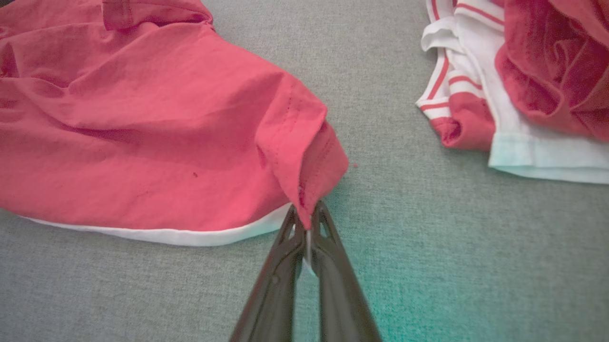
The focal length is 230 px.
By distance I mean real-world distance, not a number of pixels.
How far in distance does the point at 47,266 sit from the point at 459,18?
308mm

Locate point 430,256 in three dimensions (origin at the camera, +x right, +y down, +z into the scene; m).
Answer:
(0.060, 0.032, 0.112)

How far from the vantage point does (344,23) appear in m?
0.20

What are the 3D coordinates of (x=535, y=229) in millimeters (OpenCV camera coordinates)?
(113, 19, 111)

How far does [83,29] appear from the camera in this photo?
0.596ft

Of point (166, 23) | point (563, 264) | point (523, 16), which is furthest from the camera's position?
point (166, 23)

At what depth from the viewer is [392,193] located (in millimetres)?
125

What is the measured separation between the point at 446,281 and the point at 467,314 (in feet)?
0.05

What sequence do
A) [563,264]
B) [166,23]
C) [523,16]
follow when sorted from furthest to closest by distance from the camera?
1. [166,23]
2. [523,16]
3. [563,264]

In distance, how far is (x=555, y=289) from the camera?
0.10 metres

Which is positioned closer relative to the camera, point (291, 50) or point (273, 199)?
point (273, 199)

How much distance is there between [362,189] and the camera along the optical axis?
5.03 inches

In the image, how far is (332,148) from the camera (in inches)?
4.07

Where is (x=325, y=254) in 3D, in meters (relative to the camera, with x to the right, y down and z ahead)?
(0.007, 0.021, 0.075)

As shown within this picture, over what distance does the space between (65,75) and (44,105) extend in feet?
0.12

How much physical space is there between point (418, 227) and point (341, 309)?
7.5 centimetres

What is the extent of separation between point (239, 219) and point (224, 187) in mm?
21

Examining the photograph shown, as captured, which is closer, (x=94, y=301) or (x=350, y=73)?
(x=94, y=301)

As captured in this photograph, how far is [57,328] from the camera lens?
12.1cm

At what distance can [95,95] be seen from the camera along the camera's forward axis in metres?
0.15

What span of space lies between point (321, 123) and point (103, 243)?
0.14 metres

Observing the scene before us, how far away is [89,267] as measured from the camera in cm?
12.9

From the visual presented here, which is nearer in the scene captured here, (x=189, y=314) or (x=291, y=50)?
(x=189, y=314)
